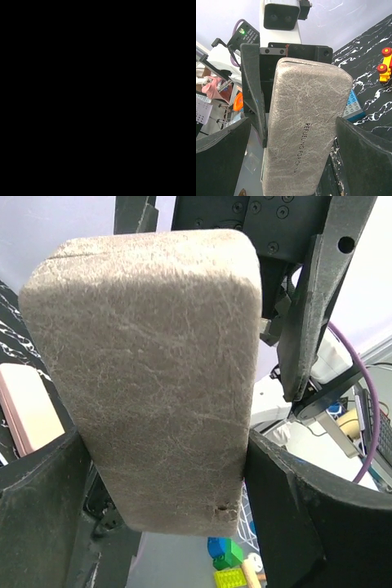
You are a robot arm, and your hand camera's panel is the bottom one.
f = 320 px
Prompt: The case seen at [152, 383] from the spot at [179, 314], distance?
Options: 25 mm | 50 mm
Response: 25 mm

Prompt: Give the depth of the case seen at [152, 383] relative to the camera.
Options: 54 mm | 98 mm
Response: 98 mm

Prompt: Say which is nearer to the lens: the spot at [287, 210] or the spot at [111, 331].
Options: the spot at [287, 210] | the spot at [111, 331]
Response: the spot at [111, 331]

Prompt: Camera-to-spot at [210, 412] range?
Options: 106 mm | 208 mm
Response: 106 mm

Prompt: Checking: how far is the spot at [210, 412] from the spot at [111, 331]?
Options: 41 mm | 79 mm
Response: 41 mm

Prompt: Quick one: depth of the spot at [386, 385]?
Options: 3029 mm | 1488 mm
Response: 3029 mm

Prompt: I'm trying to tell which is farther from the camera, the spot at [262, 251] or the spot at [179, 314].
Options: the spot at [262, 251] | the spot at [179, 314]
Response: the spot at [262, 251]

